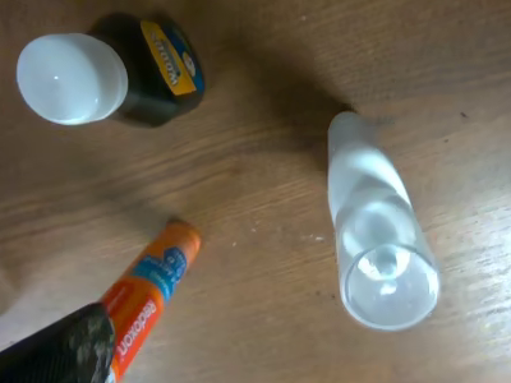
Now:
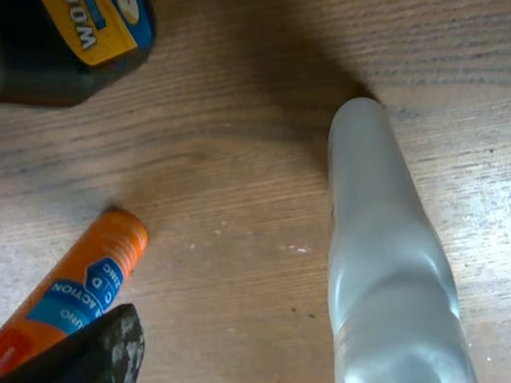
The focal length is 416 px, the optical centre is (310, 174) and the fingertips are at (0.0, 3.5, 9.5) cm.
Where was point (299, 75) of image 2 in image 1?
[302, 103]
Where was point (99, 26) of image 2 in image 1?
[178, 74]
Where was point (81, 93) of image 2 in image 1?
[167, 116]
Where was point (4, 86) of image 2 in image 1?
[135, 105]
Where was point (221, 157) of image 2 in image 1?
[252, 170]
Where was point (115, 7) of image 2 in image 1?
[184, 65]
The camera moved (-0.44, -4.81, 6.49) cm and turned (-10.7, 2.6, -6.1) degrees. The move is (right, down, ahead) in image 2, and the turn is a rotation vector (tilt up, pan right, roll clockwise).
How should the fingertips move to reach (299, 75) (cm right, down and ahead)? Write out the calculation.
Same point in image 1: (302, 103)
Lens distortion: small
With the camera's turn undone = (302, 103) rotated by (10.7, -2.6, 6.1) degrees = (294, 18)
Parallax in y = 18 - 75 = -57 px
Pixels from centre = 18 - 174 = -156 px
Depth = (focal length * move down - pixels from centre * move ahead) / parallax = (416 * (-4.81) - (-156) * 6.49) / (-57) = (-2000.96 - (-1012.44)) / (-57) = -988.52 / (-57) = 17.3 cm
Right of the camera = (x - centre x) * depth / focal length = (299 - 310) * 17.3 / 416 = -0.5 cm
Down from the camera = (y - centre y) * depth / focal length = (75 - 174) * 17.3 / 416 = -4.1 cm
Offset = (right, down, depth) - fingertips = (-0.5, -4.1, 17.3) - (0.0, 3.5, 9.5) = (-0.5, -7.6, 7.8) cm
Would the fingertips close on that exact spot? no
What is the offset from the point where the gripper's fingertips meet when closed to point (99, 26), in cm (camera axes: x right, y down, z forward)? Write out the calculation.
Same point in image 1: (178, 74)
Lens distortion: small
With the camera's turn undone = (178, 74) rotated by (10.7, -2.6, 6.1) degrees = (164, -32)
Parallax in x = 164 - 99 = 65 px
Pixels from centre = 164 - 310 = -146 px
Depth = (focal length * move right - pixels from centre * move ahead) / parallax = (416 * (-0.44) - (-146) * 6.49) / 65 = (-183.04 - (-947.54)) / 65 = 764.5 / 65 = 11.8 cm
Right of the camera: about -6.1 cm
Down from the camera: about -4.3 cm
Offset = (right, down, depth) - fingertips = (-6.1, -4.3, 11.8) - (0.0, 3.5, 9.5) = (-6.1, -7.8, 2.3) cm
Would the fingertips close on that exact spot? no
